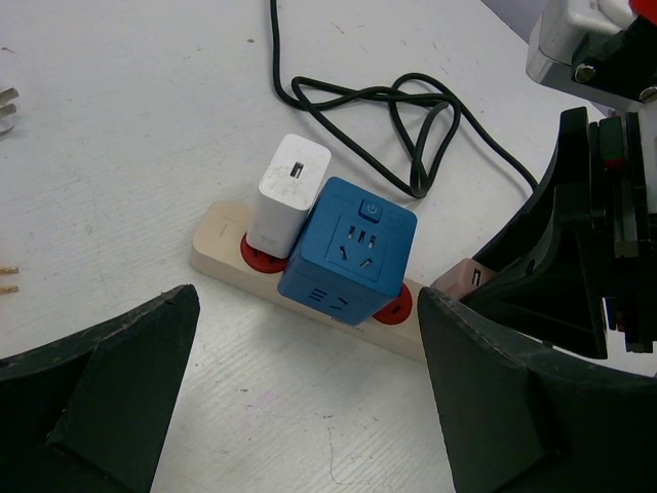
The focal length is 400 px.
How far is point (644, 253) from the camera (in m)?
0.138
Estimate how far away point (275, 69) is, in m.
0.385
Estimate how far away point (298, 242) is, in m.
0.241
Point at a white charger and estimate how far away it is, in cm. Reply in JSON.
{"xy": [288, 189], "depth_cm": 22.6}
